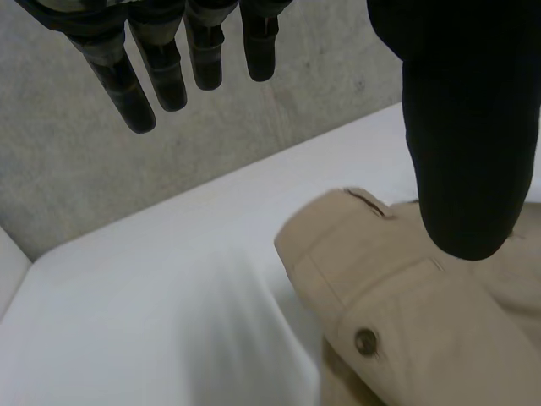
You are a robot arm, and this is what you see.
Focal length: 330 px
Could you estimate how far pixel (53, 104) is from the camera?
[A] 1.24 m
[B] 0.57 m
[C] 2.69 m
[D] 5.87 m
[B]
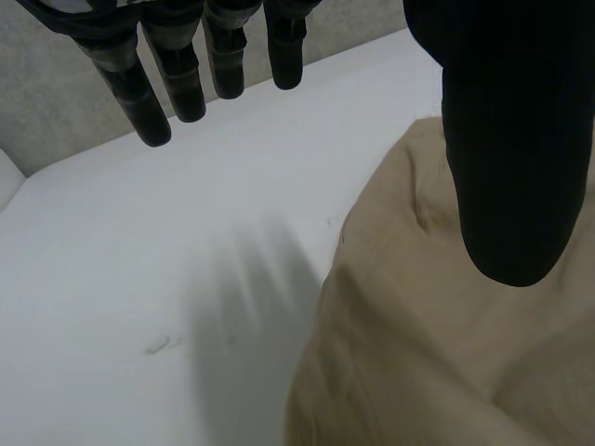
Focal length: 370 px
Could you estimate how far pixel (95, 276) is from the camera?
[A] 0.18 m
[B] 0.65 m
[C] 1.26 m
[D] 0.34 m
[D]
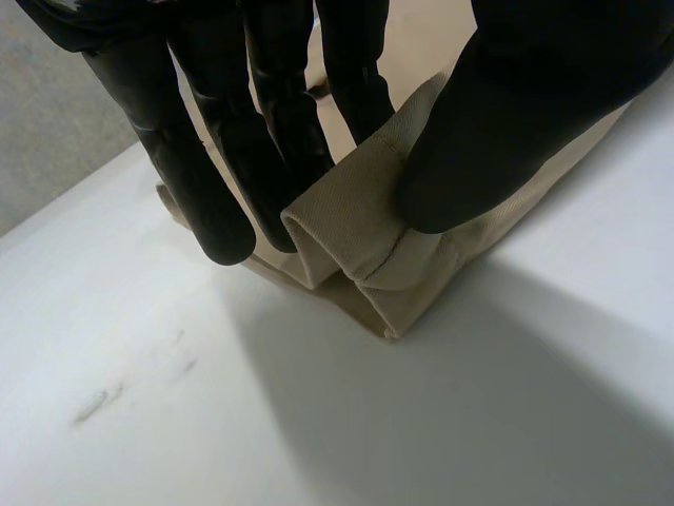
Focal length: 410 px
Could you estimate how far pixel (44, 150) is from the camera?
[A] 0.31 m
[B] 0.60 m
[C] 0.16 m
[B]
